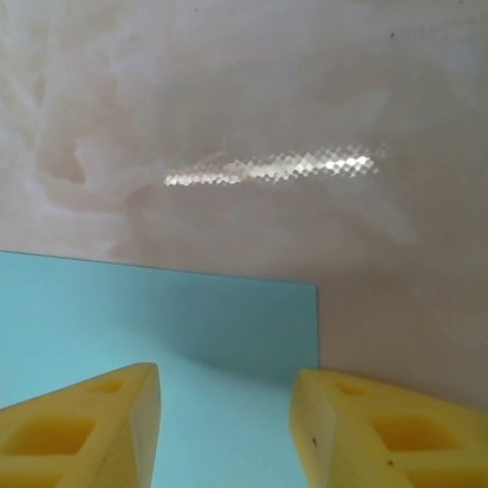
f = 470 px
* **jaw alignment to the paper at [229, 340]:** left by 0.1 cm, up by 0.6 cm
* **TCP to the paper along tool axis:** 0.6 cm
